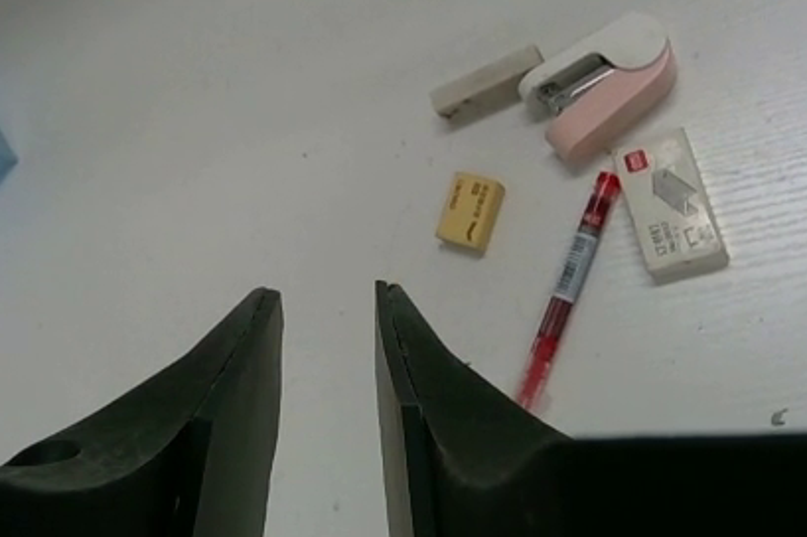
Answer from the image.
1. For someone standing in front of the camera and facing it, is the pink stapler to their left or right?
Left
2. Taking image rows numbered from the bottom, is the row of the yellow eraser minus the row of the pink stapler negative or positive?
Negative
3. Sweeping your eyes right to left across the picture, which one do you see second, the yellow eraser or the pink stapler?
The yellow eraser
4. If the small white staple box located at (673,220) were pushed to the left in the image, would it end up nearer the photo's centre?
Yes
